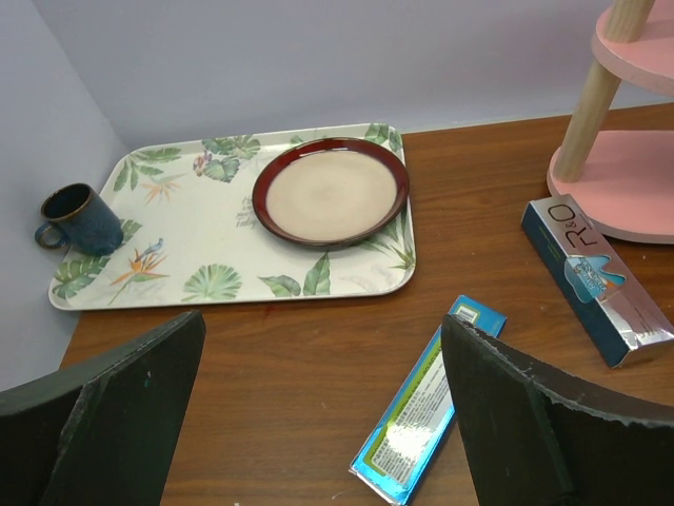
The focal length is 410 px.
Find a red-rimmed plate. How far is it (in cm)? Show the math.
Pixel: (331, 192)
Edge pixels: (253, 192), (408, 192)
Size in the image = 408 - 253 = 155 px
Physical size ≈ 20.2 cm
Depth = focal length × physical size / size in the image = 410 × 20.2 / 155 = 53.4 cm
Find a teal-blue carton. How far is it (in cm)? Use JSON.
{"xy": [392, 461], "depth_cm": 31.4}
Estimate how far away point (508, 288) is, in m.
0.440
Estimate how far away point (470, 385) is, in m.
0.116
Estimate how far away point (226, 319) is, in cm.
45.9
